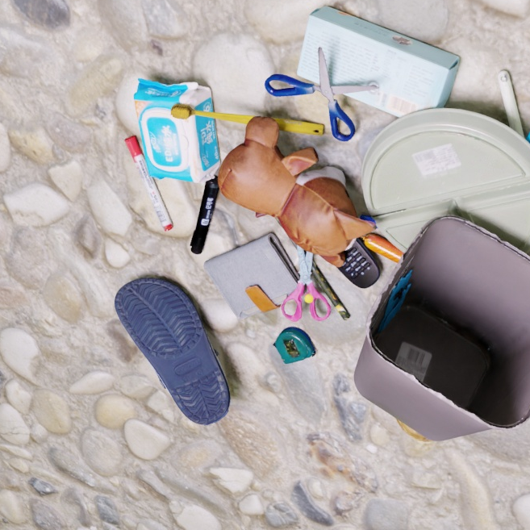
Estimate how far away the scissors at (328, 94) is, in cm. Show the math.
Opposite edges: (270, 76), (355, 132)
Physical size across the line of sight ≈ 11.8 cm
Size in the image = √((355 - 270)² + (132 - 76)²) = 102 px
Focal length ≈ 740 px
Depth = focal length × physical size / size in the image = 740 × 11.8 / 102 = 85.6 cm
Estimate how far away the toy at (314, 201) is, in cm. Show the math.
Opposite edges: (235, 147), (366, 234)
Physical size across the line of sight ≈ 19.5 cm
Size in the image = √((366 - 235)² + (234 - 147)²) = 157 px
Depth = focal length × physical size / size in the image = 740 × 19.5 / 157 = 91.9 cm
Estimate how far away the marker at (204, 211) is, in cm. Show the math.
Opposite edges: (214, 176), (195, 254)
Physical size across the line of sight ≈ 11.4 cm
Size in the image = √((214 - 195)² + (254 - 176)²) = 80 px
Depth = focal length × physical size / size in the image = 740 × 11.4 / 80 = 105.5 cm
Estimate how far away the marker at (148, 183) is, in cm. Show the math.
Opposite edges: (129, 136), (170, 230)
Physical size across the line of sight ≈ 14.8 cm
Size in the image = √((170 - 129)² + (230 - 136)²) = 103 px
Depth = focal length × physical size / size in the image = 740 × 14.8 / 103 = 106.3 cm
